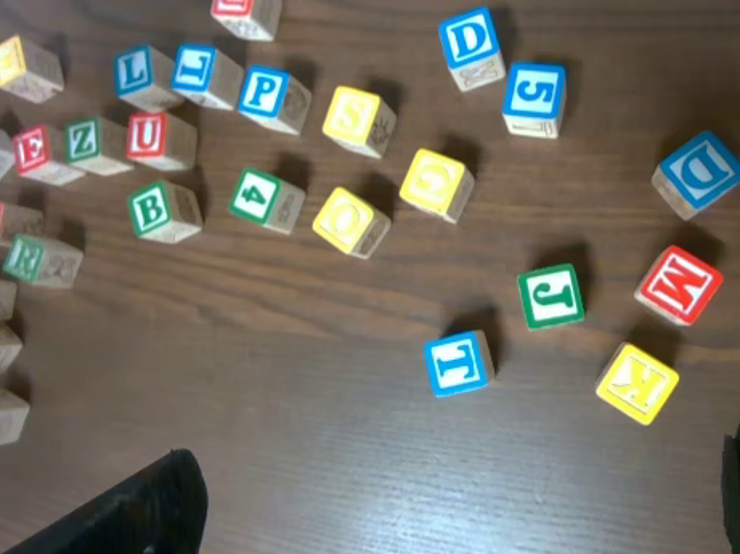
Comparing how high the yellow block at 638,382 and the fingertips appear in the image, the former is higher.
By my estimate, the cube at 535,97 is 0.281 meters from the camera.
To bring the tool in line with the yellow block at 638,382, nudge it right.
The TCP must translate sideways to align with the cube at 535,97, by 0.045 meters right.
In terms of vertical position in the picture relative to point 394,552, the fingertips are further up.
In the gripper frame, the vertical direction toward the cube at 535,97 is up.
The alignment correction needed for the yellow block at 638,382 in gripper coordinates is 0.093 meters right and 0.080 meters down.
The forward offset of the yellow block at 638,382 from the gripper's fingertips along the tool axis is 0.144 meters.
